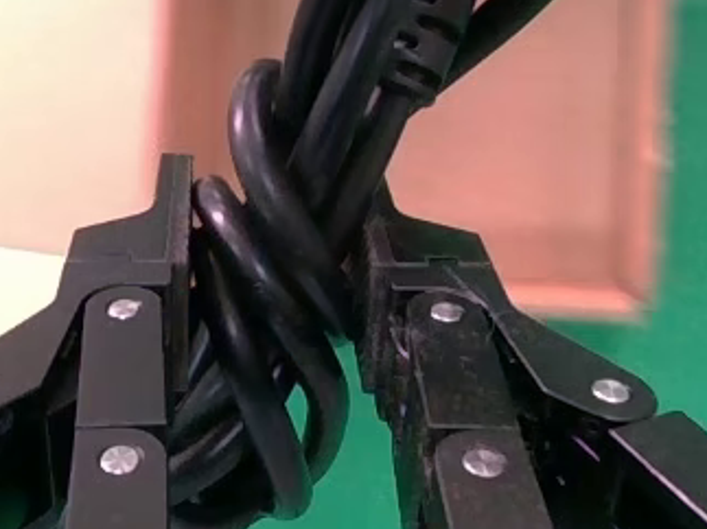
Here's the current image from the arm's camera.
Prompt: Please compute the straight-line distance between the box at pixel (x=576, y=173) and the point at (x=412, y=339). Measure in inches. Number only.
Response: 11.1

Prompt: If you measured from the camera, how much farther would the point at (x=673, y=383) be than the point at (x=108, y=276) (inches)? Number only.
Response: 10.4

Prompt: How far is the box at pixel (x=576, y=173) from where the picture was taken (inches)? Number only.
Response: 15.1

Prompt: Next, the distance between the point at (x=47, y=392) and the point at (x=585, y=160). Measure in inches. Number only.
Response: 12.1

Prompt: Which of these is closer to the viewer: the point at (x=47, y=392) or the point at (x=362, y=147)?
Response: point at (x=47, y=392)

